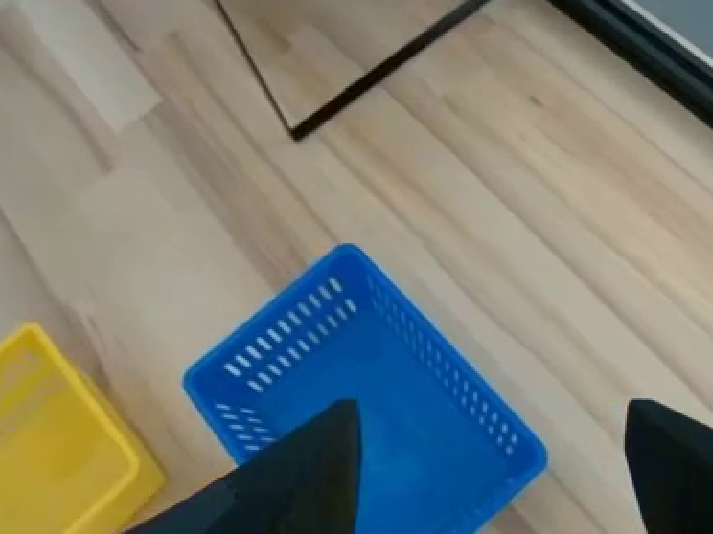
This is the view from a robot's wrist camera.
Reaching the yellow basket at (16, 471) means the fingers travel 26.3 cm to the left, 16.0 cm down and 21.4 cm forward.
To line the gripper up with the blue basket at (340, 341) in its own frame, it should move 7.1 cm to the left and 8.8 cm down.
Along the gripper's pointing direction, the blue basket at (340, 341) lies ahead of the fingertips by 24.4 cm.
